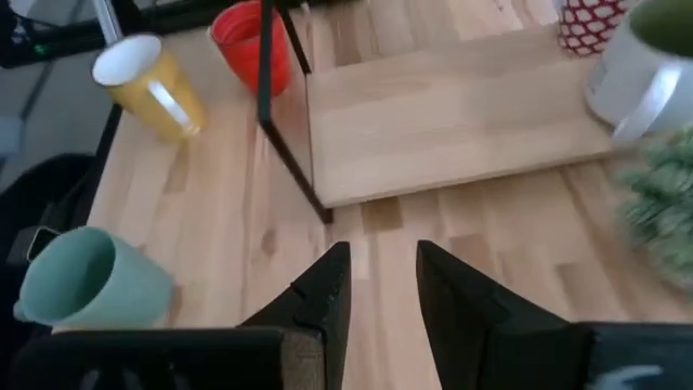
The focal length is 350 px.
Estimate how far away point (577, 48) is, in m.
0.399
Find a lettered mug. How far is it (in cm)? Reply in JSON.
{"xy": [639, 88], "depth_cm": 29.8}
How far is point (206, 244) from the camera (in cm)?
41.3
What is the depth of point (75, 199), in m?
0.466
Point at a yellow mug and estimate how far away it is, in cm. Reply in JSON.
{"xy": [135, 69], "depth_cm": 41.9}
